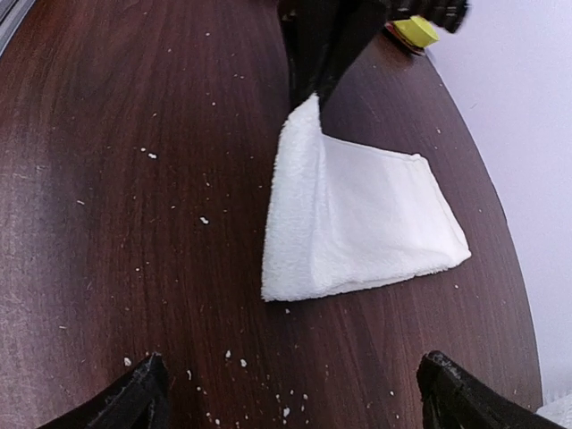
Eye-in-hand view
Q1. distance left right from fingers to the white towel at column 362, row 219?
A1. It's 53 mm to the right.

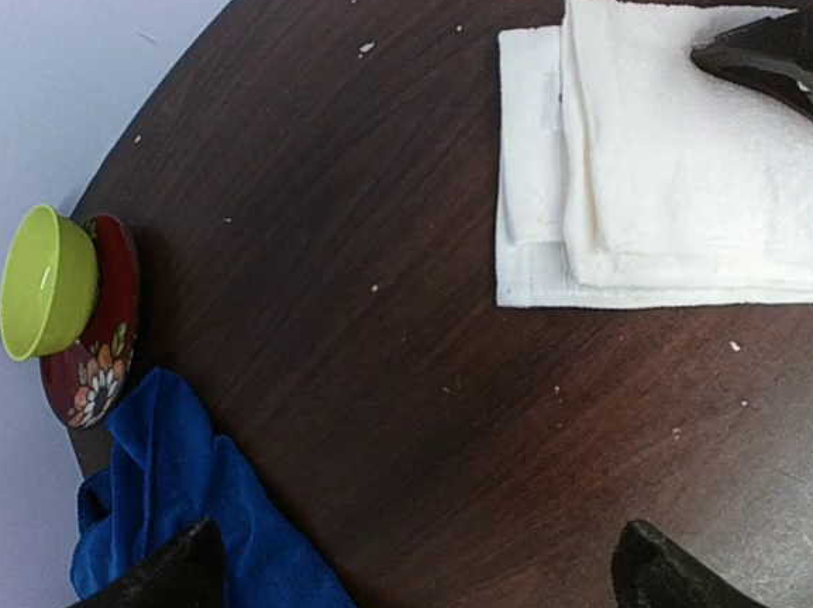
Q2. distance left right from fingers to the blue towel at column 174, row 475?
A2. It's 129 mm to the left.

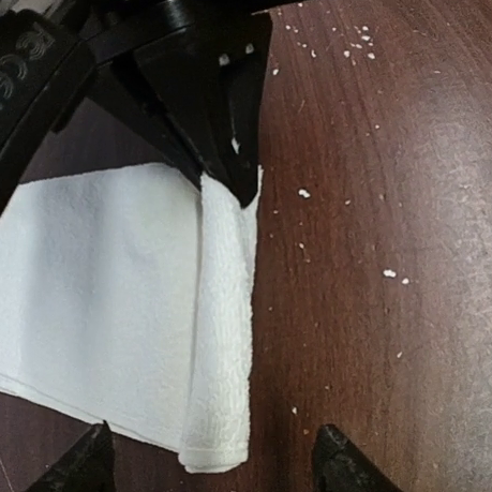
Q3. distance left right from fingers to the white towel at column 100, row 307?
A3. It's 57 mm to the left.

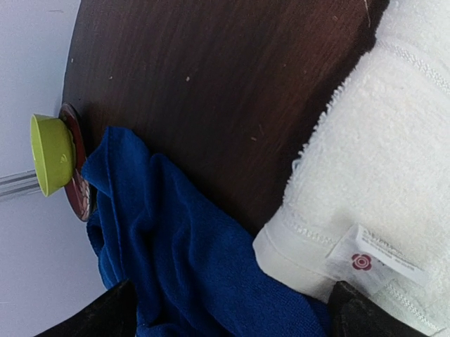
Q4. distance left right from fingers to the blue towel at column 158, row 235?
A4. It's 52 mm to the left.

